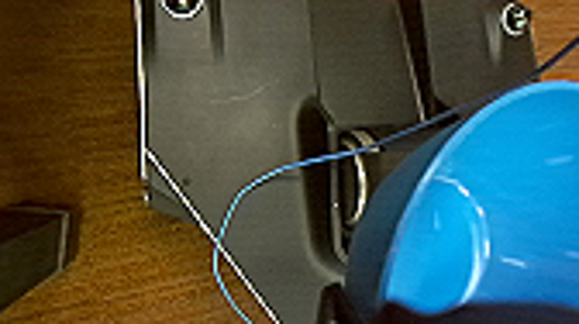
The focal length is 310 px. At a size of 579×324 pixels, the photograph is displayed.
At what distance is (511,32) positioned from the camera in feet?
1.778

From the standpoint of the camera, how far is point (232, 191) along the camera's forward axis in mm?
385

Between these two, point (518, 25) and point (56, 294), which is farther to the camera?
point (56, 294)

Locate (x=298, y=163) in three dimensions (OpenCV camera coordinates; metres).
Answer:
(0.011, 0.002, 0.398)

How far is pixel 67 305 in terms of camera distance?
2.163ft

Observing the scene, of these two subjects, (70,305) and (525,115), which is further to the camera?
(70,305)

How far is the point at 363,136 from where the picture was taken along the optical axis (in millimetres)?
364

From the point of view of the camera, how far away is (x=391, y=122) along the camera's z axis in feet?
1.602

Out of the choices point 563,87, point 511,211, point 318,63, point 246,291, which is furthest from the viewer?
point 318,63

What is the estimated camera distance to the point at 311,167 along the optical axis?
0.405m

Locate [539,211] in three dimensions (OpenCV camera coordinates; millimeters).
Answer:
(132, 26, 165)

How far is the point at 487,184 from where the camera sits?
0.170 metres

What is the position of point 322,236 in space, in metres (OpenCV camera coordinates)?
(0.042, 0.094, 0.397)

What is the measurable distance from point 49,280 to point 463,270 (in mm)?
758

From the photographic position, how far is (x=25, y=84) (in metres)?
0.559

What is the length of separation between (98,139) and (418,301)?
648 millimetres

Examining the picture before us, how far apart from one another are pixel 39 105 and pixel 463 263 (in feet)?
2.320

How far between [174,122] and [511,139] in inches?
13.57

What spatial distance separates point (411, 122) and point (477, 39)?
188mm

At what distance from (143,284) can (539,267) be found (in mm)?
702

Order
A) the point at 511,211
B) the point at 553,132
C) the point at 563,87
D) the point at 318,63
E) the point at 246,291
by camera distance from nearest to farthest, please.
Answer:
the point at 563,87 → the point at 553,132 → the point at 511,211 → the point at 246,291 → the point at 318,63

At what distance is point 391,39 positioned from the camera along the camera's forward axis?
0.518 metres

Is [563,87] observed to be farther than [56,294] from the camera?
No
